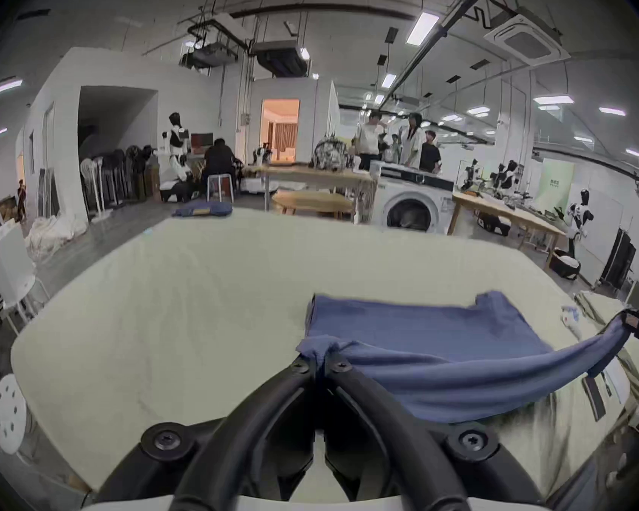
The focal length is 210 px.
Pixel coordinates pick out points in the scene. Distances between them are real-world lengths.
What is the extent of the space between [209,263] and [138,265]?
238 mm

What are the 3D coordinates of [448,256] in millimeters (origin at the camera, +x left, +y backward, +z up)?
(-550, -812, -2)

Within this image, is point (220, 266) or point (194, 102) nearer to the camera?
point (220, 266)

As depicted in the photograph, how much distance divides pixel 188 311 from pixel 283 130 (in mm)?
6818

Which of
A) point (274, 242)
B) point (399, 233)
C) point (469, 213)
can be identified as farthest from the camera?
point (469, 213)

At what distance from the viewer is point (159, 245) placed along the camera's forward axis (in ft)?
2.013

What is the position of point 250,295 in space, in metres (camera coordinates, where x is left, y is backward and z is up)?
(0.161, -0.479, -0.093)

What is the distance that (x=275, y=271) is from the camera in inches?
22.89

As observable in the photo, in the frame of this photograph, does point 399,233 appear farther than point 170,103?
No

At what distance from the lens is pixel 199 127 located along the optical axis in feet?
14.266

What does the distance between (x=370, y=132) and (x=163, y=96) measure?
4426mm

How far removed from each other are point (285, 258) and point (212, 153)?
3210 mm

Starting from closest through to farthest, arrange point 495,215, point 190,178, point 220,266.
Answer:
1. point 220,266
2. point 495,215
3. point 190,178

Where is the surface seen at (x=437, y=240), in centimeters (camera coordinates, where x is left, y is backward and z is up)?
(-58.5, -96.6, 7.8)

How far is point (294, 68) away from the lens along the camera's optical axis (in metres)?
4.219

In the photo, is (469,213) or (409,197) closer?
(409,197)

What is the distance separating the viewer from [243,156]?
5.697 meters

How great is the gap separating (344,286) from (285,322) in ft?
0.666

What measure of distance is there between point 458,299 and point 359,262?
333mm

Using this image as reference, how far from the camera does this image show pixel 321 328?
41.6cm

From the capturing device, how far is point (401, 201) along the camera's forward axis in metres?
1.476

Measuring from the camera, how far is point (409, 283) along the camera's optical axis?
60.3cm

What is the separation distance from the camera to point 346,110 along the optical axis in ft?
23.496
